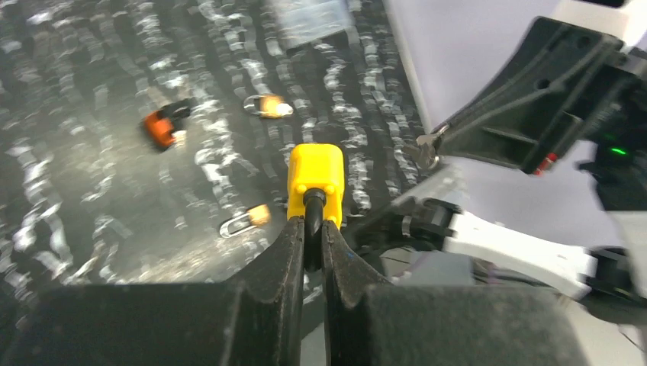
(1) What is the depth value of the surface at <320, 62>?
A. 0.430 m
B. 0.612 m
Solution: B
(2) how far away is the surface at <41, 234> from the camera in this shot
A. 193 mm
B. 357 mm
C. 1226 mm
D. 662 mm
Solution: B
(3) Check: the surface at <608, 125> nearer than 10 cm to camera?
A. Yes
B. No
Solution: B
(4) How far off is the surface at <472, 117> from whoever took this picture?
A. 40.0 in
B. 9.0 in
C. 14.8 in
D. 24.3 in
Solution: B
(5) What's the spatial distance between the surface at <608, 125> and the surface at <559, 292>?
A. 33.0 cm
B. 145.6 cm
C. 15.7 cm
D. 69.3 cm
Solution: A
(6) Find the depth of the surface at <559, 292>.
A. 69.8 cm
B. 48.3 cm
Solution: B
